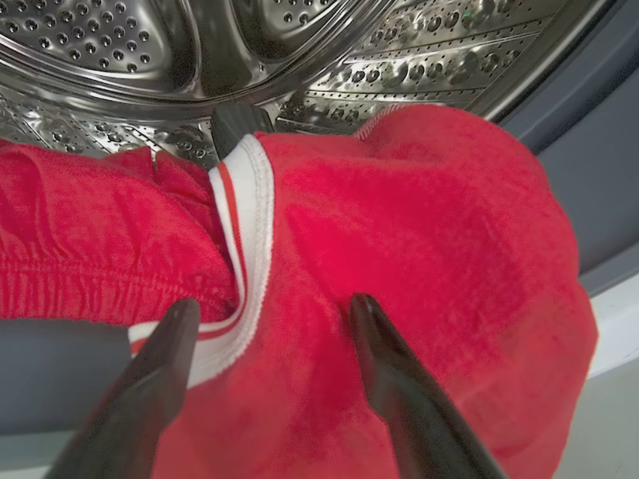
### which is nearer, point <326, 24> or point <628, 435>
Point <326, 24>

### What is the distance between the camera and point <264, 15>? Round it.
Approx. 33 centimetres

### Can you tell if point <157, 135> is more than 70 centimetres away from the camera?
No

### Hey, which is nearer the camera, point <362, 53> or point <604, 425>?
Point <362, 53>

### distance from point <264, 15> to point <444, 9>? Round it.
Approx. 15 centimetres

